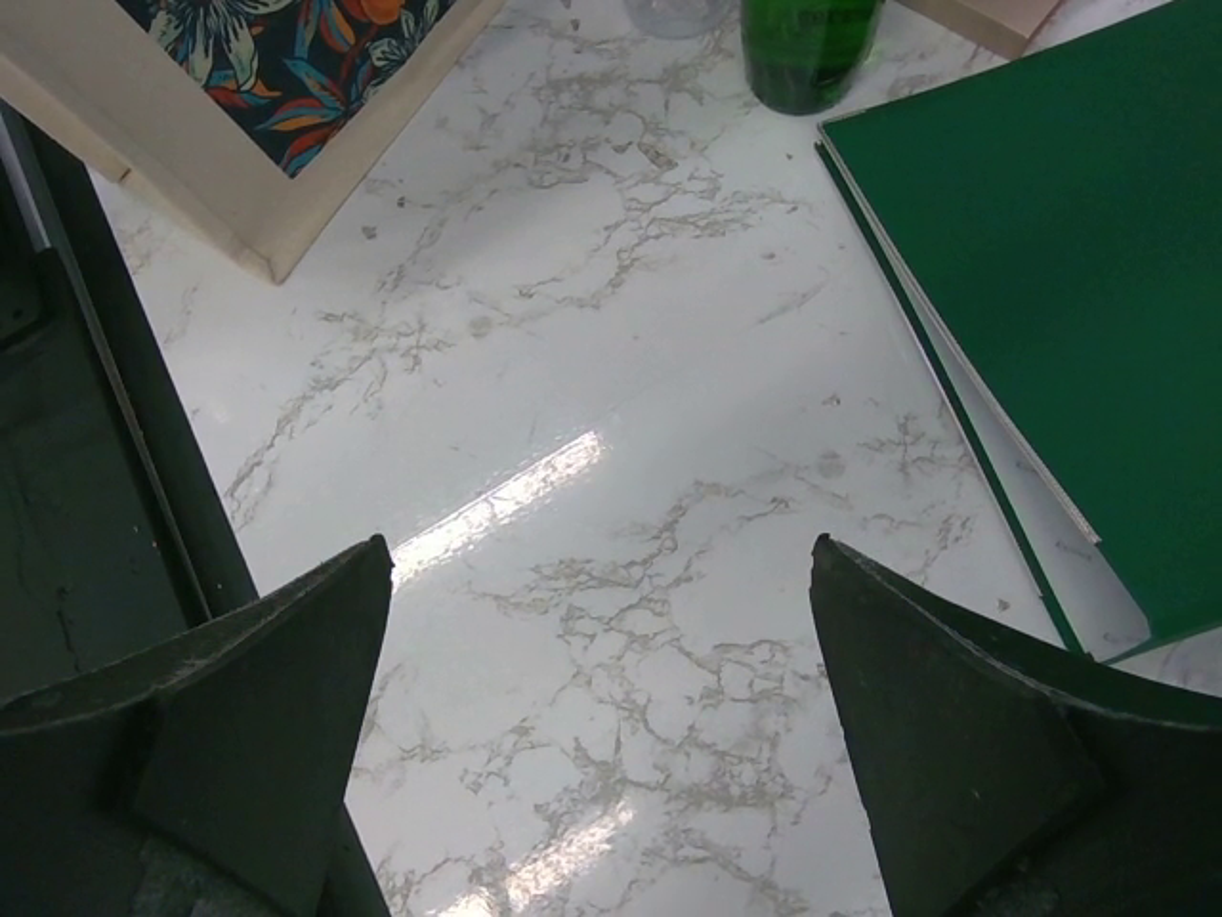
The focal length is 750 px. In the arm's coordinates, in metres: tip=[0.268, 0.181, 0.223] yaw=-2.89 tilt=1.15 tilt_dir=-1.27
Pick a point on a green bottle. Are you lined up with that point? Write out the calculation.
Green bottle: pixel (804, 46)
Where the gripper would land if lowered straight down: (659, 627)
Error right in the image ~ 0.081 m
Error up in the image ~ 0.265 m
Image right, in the arm's axes = (cos(yaw), sin(yaw)) = (cos(-2.89), sin(-2.89)) = (-0.969, -0.249)
Image up, in the arm's axes = (-sin(yaw), cos(yaw)) = (0.249, -0.969)
Move = error right * image right + error up * image up = 0.081 * (-0.969, -0.249) + 0.265 * (0.249, -0.969) = (-0.013, -0.277) m
Target = tip + move = (0.268, 0.181) + (-0.013, -0.277) = (0.255, -0.096) m
Distance to move = sqrt((-0.013)**2 + (-0.277)**2) = 0.277 m
Lined up (within 0.02 m)? 0.277 >= 0.02, so no
